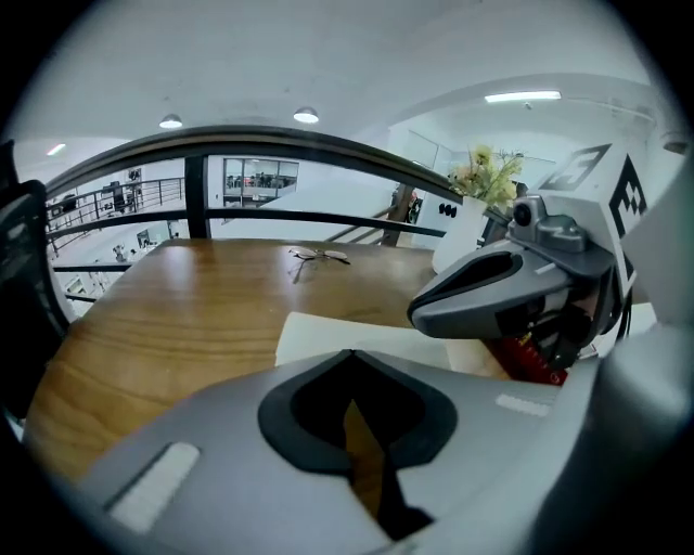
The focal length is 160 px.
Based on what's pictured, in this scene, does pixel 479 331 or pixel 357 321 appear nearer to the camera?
pixel 479 331

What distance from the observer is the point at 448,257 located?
0.352 metres

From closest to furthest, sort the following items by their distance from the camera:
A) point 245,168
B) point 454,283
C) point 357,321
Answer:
1. point 454,283
2. point 357,321
3. point 245,168

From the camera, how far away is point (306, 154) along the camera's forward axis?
0.371 m

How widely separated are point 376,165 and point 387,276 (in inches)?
13.94

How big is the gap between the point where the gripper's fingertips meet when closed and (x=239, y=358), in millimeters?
114

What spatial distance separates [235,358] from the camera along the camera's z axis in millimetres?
124

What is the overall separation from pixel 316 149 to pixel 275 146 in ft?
0.343

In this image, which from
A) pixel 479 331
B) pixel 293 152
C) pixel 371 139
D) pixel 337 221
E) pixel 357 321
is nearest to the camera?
pixel 479 331

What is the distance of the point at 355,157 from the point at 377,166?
0.079 meters

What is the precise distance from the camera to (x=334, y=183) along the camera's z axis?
6.241ft

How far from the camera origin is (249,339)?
14.5cm

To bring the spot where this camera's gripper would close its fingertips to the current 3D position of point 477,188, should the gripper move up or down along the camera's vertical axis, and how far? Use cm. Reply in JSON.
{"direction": "up", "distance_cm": 23.2}

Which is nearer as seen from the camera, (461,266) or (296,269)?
(461,266)

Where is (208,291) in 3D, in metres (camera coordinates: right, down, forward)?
(-0.195, 0.025, 0.186)

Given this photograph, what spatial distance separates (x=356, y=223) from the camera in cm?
53.7

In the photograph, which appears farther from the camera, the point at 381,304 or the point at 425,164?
the point at 425,164

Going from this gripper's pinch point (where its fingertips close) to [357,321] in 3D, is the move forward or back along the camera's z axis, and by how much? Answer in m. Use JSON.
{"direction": "forward", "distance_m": 0.091}

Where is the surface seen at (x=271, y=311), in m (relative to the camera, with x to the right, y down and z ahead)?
(-0.094, 0.047, 0.186)

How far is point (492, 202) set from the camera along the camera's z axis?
0.280m

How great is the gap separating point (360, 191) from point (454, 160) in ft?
8.981

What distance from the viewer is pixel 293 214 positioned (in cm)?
45.7

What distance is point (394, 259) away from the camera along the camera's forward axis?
0.417 metres

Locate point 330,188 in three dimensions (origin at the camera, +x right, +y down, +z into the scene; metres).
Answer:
(-0.227, -1.075, 1.908)

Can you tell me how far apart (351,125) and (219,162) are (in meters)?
4.499

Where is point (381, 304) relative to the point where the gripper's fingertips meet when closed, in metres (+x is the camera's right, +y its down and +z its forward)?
(0.042, -0.007, 0.132)

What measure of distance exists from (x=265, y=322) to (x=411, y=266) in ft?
1.156
